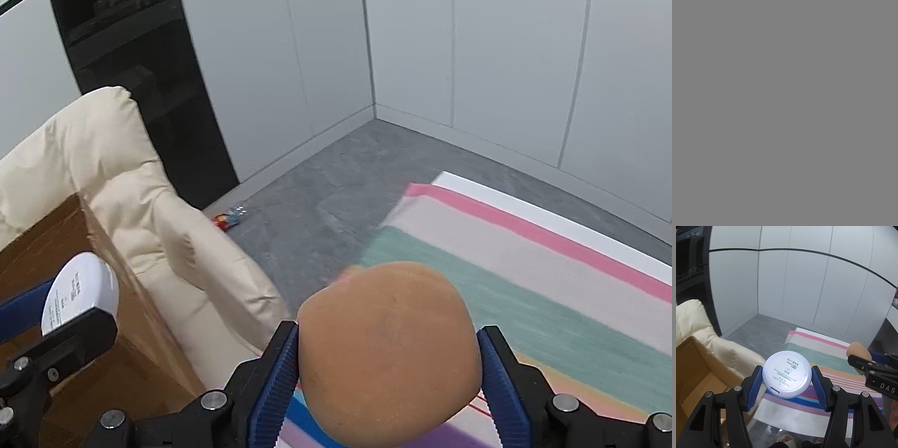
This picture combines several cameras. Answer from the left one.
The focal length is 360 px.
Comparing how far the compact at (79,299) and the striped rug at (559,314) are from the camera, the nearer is the compact.
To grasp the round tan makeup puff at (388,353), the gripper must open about 0.059 meters.
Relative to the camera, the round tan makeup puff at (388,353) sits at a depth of 0.108 meters.
